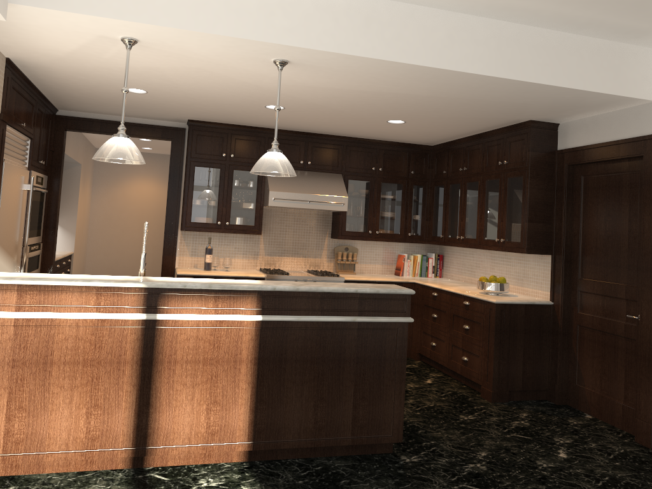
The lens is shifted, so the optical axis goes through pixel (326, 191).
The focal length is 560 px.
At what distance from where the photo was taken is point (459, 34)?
386 cm

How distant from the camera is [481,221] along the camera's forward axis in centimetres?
599

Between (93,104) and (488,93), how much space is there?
12.8 ft

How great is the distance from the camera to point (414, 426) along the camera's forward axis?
429cm

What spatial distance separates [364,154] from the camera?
6934 millimetres

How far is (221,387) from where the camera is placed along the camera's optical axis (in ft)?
11.1

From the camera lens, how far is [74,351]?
3165 mm

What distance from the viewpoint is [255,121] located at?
620cm

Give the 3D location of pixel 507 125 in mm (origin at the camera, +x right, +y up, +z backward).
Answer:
(1805, 658, -5581)

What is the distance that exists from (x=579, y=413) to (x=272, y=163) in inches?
138

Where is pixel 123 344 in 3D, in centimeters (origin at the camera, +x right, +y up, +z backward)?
(-117, -88, -324)

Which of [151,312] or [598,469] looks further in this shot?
[598,469]

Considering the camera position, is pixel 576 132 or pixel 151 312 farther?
pixel 576 132

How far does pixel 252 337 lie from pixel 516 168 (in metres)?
3.25

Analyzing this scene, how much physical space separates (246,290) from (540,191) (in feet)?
10.4

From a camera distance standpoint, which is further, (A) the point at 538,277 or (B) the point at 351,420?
(A) the point at 538,277

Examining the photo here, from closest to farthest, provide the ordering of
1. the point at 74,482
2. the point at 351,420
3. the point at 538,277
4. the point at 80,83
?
the point at 74,482 < the point at 351,420 < the point at 80,83 < the point at 538,277

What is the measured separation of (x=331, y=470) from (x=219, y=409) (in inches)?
30.5

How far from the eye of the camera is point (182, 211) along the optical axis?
638cm

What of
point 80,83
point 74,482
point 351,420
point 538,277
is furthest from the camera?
point 538,277

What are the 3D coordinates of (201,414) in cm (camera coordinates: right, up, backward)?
(-74, -133, -335)

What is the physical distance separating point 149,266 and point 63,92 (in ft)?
16.6

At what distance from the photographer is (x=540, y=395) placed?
5.20 m
